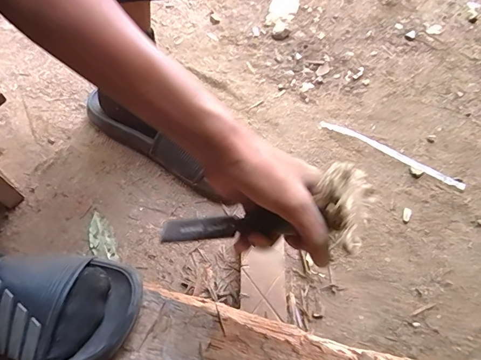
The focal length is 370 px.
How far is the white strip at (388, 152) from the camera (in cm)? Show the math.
Edges: (321, 121), (465, 186)
True size ~ 23.9 cm
Apparent size = sqrt((465 - 321)**2 + (186 - 121)**2) = 158 px
Depth = focal length * true size / apparent size = 370 * 23.9 / 158 = 56.0 cm
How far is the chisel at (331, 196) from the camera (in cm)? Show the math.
Edges: (162, 228), (360, 240)
True size ~ 16.7 cm
Apparent size = sqrt((360 - 162)**2 + (240 - 228)**2) = 198 px
Depth = focal length * true size / apparent size = 370 * 16.7 / 198 = 31.2 cm
